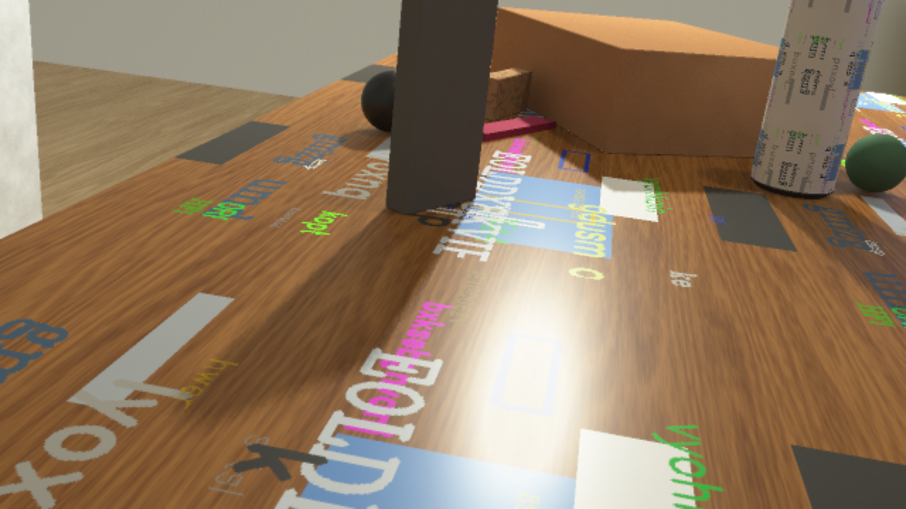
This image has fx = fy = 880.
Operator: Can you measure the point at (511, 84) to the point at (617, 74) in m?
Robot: 0.12
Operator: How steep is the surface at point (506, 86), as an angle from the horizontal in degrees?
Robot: 90
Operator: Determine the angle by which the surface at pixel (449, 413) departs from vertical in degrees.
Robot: 90
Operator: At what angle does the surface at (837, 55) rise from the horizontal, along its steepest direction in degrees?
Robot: 90
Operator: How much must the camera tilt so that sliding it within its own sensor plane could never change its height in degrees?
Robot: 70
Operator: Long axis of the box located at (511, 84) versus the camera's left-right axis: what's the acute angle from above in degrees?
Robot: 63
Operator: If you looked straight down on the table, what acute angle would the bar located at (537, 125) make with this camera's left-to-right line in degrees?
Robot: 51
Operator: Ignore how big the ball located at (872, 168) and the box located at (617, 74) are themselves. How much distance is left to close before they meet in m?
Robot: 0.06
